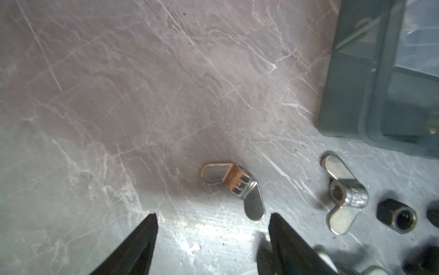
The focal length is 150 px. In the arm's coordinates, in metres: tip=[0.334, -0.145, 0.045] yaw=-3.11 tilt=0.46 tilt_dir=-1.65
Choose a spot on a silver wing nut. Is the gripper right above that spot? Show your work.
Silver wing nut: at (235, 188)
Where the gripper would land: (210, 200)
Gap right in the picture ≈ 0.017 m
Gap up in the picture ≈ 0.014 m
Picture right, in the arm's axes = (cos(yaw), sin(yaw)) = (cos(-3.11), sin(-3.11)) = (-1.000, -0.032)
Picture up, in the arm's axes = (-sin(yaw), cos(yaw)) = (0.032, -1.000)
Move = gap right · picture right + gap up · picture up = 0.017 · (-1.000, -0.032) + 0.014 · (0.032, -1.000) = (-0.017, -0.015) m
New position = tip + move = (0.334, -0.145) + (-0.017, -0.015) = (0.317, -0.160) m
Length of the move = √((-0.017)² + (-0.015)²) = 0.023 m
Lined up (within 0.02 m)? 0.023 ≥ 0.02, so no
